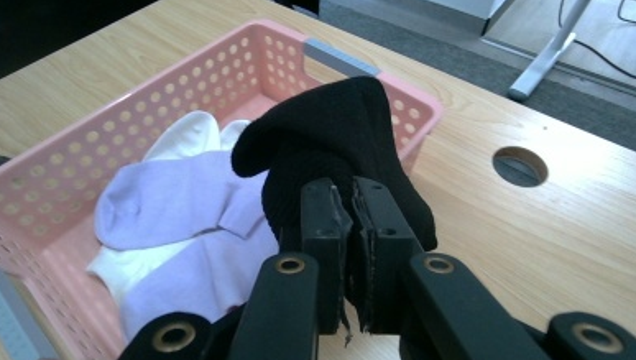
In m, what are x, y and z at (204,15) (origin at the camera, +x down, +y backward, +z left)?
(-0.234, -0.507, 0.161)

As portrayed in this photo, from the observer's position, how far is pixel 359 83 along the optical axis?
0.572 feet

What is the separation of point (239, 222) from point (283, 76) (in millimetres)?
164

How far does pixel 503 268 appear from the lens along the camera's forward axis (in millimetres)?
281

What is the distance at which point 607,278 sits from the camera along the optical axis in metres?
0.28

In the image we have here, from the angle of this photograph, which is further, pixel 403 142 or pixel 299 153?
pixel 403 142

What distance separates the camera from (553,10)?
1.61 meters

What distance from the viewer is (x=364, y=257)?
0.08m

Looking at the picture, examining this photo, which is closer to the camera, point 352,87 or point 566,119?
point 352,87

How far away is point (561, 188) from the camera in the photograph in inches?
12.77

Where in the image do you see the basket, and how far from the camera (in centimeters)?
(209, 71), 33.6 centimeters

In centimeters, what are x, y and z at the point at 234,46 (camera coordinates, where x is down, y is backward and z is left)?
(-12.8, -34.5, 8.1)

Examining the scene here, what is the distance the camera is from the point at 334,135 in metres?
0.14

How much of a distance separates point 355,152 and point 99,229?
0.25 m

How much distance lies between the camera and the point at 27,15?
0.84 m

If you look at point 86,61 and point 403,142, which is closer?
point 403,142

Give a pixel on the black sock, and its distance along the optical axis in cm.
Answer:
[332, 152], 13.9 cm

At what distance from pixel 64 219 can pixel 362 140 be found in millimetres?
277

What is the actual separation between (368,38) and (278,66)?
127.0cm
